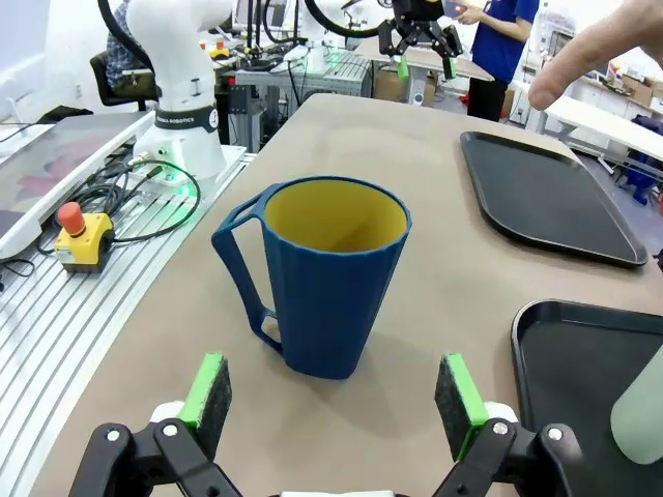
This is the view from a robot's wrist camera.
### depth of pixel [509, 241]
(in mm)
Close to 395 mm.

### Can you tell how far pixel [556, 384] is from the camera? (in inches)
Pixel [556, 384] sits about 9.6 in away.

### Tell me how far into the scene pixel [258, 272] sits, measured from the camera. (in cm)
Close to 32.5 cm.

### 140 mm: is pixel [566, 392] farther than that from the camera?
Yes

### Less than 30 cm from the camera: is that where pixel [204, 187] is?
No

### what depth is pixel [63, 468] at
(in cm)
Its depth is about 16.5 cm.

